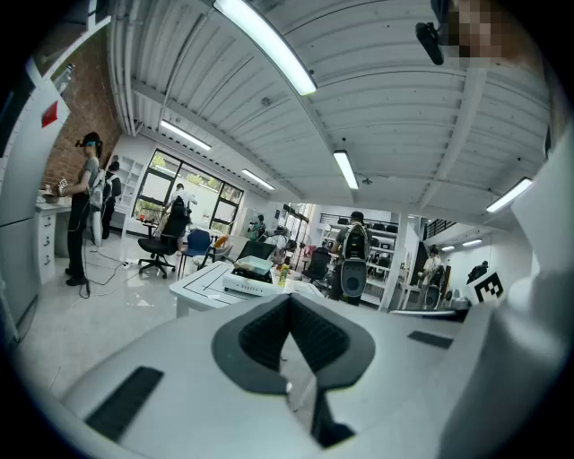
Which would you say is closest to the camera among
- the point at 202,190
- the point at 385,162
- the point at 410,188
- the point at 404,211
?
the point at 385,162

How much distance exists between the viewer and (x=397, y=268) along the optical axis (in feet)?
9.243

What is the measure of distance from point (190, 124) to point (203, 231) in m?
2.373

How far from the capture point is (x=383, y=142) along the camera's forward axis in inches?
63.93

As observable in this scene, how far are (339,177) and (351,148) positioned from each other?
1101 mm

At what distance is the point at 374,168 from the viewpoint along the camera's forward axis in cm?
227.3

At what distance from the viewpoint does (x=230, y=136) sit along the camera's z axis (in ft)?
8.144

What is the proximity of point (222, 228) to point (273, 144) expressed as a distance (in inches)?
123.95

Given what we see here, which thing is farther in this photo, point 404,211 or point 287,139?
point 404,211

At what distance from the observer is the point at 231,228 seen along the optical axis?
15.153ft

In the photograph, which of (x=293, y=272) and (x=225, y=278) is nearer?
(x=225, y=278)

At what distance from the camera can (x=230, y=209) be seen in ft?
14.763

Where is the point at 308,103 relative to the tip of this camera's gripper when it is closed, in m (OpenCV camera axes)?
(0.249, -1.643, 1.231)

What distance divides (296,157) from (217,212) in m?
3.019

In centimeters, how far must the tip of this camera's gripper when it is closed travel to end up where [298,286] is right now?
88.5

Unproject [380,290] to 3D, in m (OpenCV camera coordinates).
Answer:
(2.700, 1.810, 3.283)

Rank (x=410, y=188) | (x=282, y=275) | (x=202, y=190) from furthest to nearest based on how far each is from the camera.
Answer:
(x=202, y=190)
(x=410, y=188)
(x=282, y=275)

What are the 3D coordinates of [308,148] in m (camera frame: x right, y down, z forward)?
(0.395, -1.569, 2.393)

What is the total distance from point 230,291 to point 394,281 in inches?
151.93

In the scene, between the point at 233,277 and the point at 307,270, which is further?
the point at 307,270

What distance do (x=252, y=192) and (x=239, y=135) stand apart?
8.094 ft

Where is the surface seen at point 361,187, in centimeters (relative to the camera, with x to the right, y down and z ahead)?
(191.0, -106.0, 316.1)

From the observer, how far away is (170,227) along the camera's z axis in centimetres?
181.0

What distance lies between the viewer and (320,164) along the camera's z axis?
2811 millimetres

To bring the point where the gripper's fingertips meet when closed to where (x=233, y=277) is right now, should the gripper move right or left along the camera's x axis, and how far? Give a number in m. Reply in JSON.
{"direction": "left", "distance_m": 0.253}

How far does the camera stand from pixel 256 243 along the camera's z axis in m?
1.606

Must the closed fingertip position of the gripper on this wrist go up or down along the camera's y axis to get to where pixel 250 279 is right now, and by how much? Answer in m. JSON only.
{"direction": "down", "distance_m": 0.199}
